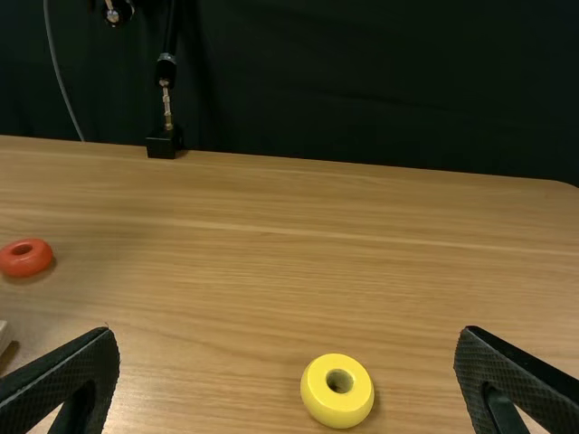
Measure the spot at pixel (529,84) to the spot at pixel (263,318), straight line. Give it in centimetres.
Around 62.5 cm
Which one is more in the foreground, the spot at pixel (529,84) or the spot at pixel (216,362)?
The spot at pixel (216,362)
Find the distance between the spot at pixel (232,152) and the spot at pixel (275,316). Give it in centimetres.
Around 50.0 cm
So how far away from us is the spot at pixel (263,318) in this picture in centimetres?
Around 30.2 cm
